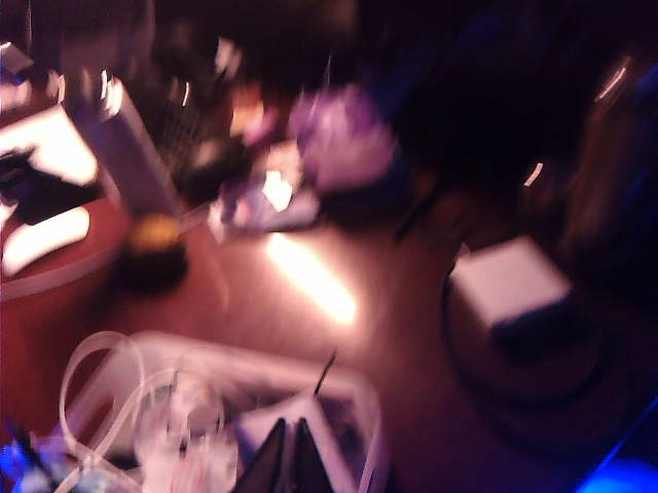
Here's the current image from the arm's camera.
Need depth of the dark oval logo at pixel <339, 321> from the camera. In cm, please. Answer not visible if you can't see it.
not visible

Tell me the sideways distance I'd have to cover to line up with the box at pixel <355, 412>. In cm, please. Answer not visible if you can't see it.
Right 2 centimetres

